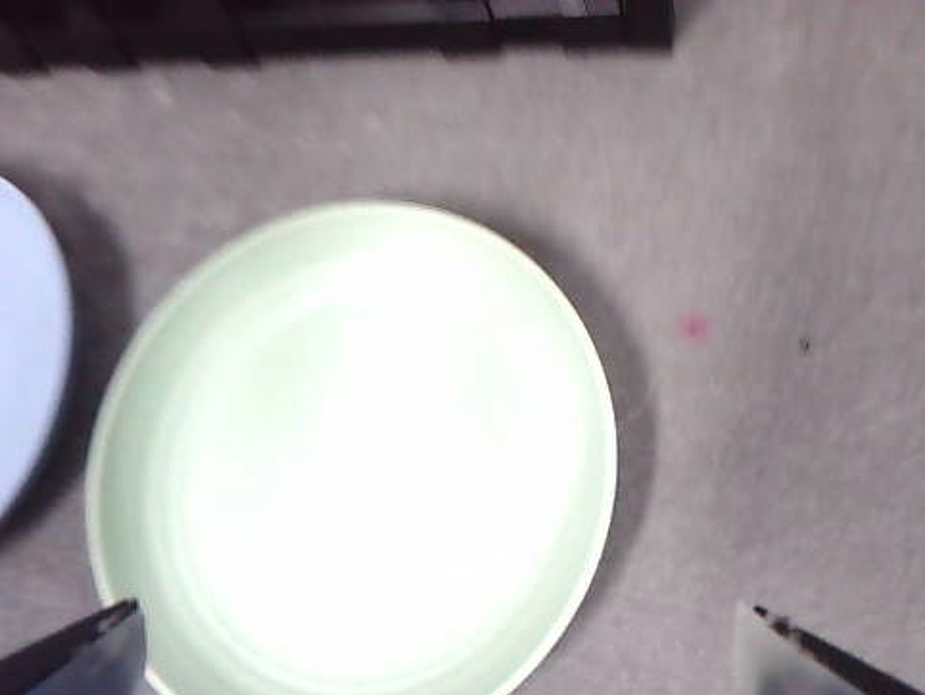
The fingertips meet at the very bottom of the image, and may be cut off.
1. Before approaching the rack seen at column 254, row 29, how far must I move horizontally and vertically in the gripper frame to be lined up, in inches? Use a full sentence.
Move the gripper 3.4 inches to the left and 4.2 inches up.
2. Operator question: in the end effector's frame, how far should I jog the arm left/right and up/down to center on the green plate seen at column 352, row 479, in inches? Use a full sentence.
It's 1.7 inches to the left and 2.2 inches down in the gripper's frame.
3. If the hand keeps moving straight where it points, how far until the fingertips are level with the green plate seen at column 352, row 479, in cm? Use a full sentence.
Counting only the direction the gripper points, the green plate seen at column 352, row 479 is ahead of the jaw tips by 20.1 centimetres.
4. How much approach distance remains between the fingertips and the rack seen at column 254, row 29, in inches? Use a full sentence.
Along the gripper's pointing direction, the rack seen at column 254, row 29 lies ahead of the fingertips by 11.9 inches.
